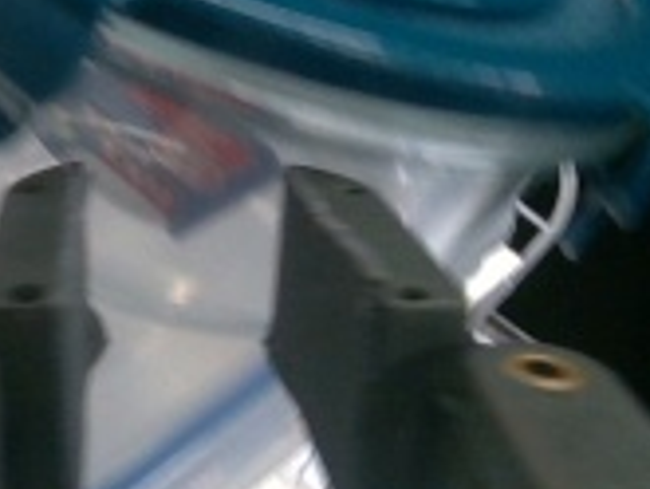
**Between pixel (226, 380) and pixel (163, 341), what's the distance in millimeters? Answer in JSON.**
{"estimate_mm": 14}

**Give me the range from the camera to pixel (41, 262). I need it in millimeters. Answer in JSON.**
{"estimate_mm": 87}

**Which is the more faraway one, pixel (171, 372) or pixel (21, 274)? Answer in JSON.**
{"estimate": "pixel (171, 372)"}

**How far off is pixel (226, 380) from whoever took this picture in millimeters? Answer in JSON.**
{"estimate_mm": 162}

